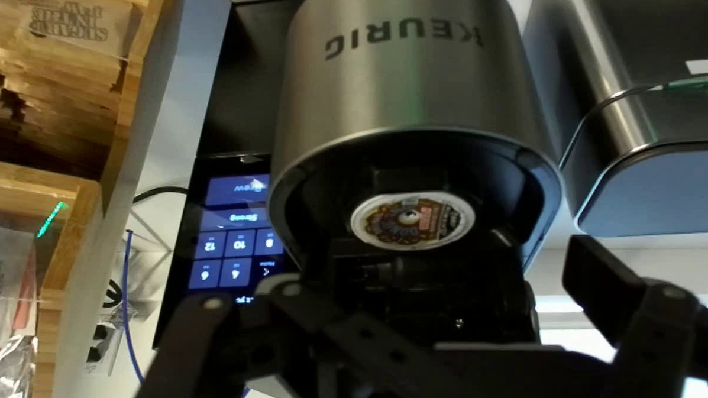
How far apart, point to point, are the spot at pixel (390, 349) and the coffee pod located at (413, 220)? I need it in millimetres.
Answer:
The 3D distance between the spot at pixel (390, 349) and the coffee pod located at (413, 220) comes to 103 millimetres.
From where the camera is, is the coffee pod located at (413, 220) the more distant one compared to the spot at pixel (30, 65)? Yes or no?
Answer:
No.
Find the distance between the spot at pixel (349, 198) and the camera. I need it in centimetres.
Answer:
The spot at pixel (349, 198) is at a depth of 17 centimetres.
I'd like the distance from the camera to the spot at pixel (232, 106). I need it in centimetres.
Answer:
The camera sees the spot at pixel (232, 106) at a depth of 31 centimetres.
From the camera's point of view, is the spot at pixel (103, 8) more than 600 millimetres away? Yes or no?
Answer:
No.
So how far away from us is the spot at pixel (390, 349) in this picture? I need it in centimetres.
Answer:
From where the picture was taken, the spot at pixel (390, 349) is about 9 centimetres away.
